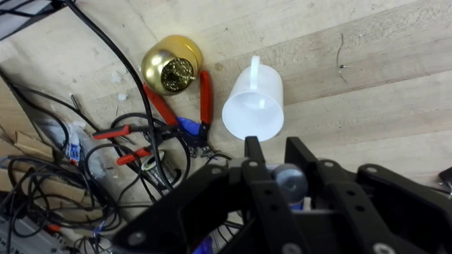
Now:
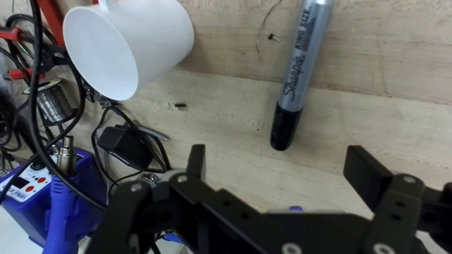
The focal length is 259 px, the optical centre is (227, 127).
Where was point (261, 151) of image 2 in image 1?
[345, 141]
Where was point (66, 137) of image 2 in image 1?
hidden
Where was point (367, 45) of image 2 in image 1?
[407, 50]
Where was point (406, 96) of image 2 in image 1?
[440, 70]
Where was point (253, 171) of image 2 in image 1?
[341, 159]
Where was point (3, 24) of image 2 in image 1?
[107, 127]
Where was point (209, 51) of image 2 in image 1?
[295, 88]
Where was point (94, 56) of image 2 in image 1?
[246, 119]
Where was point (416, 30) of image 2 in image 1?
[435, 34]
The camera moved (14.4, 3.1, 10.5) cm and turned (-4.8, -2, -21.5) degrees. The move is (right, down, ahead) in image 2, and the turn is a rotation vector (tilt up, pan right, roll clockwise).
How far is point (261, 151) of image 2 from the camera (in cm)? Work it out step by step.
Same point in image 1: (345, 141)
Lens distortion: small
Without the rotation = (345, 141) rotated by (4.8, 2, 21.5) degrees = (345, 164)
Parallax in x = 345 - 261 = 84 px
Pixels from centre = 345 - 227 = 118 px
Depth = (focal length · move right - pixels from centre · move ahead) / parallax = (259 · 14.4 - 118 · 10.5) / 84 = (3729.6 - 1239) / 84 = 2490.6 / 84 = 29.6 cm
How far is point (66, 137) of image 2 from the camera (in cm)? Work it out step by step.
Same point in image 1: hidden, so can't triangulate
Estimated depth ≈ 40.0 cm
